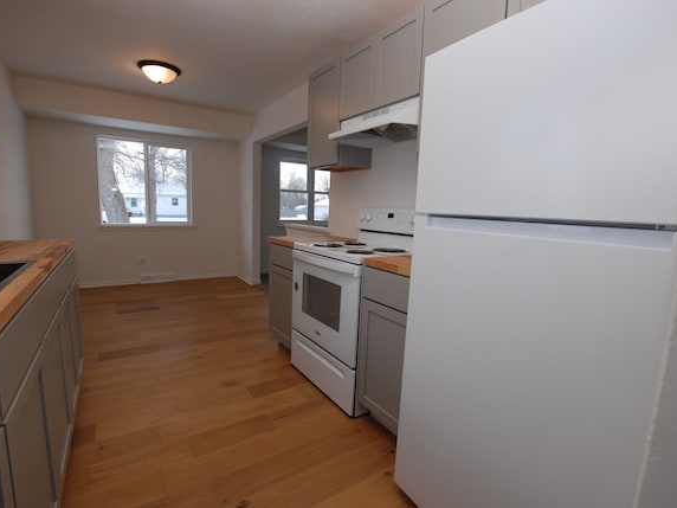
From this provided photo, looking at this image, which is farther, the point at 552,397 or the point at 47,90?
the point at 47,90

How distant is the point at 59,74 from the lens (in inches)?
134

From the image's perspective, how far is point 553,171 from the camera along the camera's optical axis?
0.86 meters

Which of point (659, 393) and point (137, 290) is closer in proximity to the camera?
point (659, 393)

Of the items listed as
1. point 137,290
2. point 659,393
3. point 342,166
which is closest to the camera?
point 659,393

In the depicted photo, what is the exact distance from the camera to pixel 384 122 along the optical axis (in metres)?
1.87

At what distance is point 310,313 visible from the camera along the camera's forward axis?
2.30m

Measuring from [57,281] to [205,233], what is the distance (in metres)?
3.89

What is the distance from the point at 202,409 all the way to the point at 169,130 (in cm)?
393

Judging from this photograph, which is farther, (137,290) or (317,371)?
(137,290)

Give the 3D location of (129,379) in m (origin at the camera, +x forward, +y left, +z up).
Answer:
(2.24, 1.39, -0.84)

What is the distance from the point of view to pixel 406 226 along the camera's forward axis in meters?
2.30

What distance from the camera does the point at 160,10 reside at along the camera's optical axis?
2.25m

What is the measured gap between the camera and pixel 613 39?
758mm

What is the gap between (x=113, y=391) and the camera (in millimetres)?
2088

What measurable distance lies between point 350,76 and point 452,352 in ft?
6.38

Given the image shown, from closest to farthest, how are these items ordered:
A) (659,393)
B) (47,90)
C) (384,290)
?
(659,393), (384,290), (47,90)

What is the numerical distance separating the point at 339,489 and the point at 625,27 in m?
1.76

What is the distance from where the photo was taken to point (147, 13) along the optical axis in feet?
7.57

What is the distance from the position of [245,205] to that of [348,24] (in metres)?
3.23

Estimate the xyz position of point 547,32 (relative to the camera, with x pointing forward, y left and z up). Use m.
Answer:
(0.87, -0.52, 0.55)

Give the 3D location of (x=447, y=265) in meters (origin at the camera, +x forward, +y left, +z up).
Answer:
(1.14, -0.36, -0.04)

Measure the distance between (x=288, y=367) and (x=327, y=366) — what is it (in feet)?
1.70
